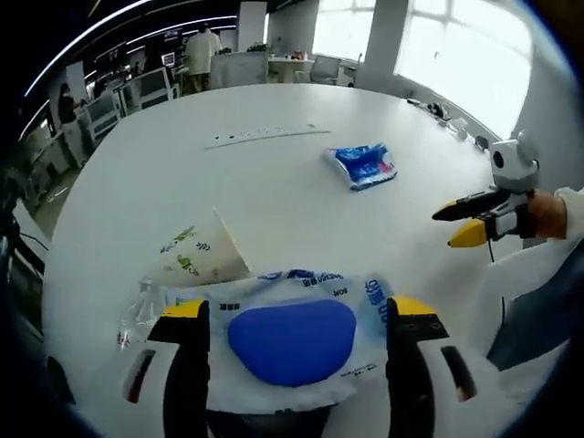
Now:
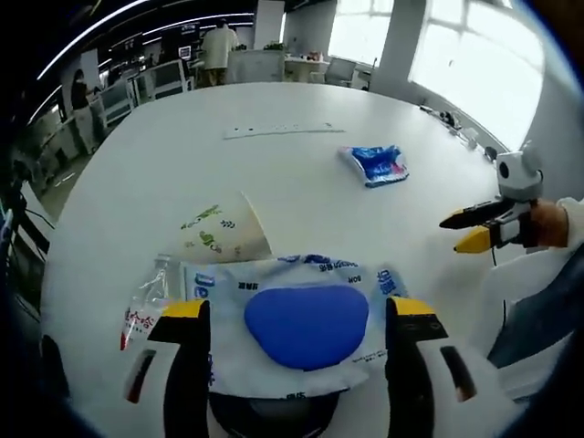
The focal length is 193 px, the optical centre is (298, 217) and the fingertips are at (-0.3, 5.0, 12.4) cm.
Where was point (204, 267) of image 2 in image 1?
[184, 291]
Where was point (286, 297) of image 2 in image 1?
[269, 315]
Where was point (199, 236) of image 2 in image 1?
[177, 260]
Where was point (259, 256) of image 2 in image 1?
[238, 276]
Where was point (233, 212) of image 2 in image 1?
[207, 233]
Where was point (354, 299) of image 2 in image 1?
[341, 313]
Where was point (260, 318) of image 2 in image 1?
[244, 338]
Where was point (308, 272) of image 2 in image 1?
[292, 288]
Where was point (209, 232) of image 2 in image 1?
[186, 255]
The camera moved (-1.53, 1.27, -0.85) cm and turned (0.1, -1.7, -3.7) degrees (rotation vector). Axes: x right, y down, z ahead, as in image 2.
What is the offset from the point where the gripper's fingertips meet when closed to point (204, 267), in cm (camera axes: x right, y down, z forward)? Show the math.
Same point in image 1: (184, 291)
Lens distortion: too large to triangulate
Depth ≈ 13.1 cm
Right of the camera ≈ -7.1 cm
Down from the camera ≈ 3.9 cm
From the fingertips = (right, down, depth) − fingertips = (-7.1, 3.9, 13.1) − (-0.3, 5.0, 12.4) = (-6.8, -1.1, 0.7) cm
Is that point where the fingertips would close? no
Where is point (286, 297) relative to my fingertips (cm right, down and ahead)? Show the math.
Same point in image 1: (269, 315)
Lens distortion: too large to triangulate
Depth ≈ 14.8 cm
Right of the camera ≈ -1.0 cm
Down from the camera ≈ 6.5 cm
From the fingertips = (right, down, depth) − fingertips = (-1.0, 6.5, 14.8) − (-0.3, 5.0, 12.4) = (-0.7, 1.5, 2.4) cm
Is that point where the fingertips would close? no
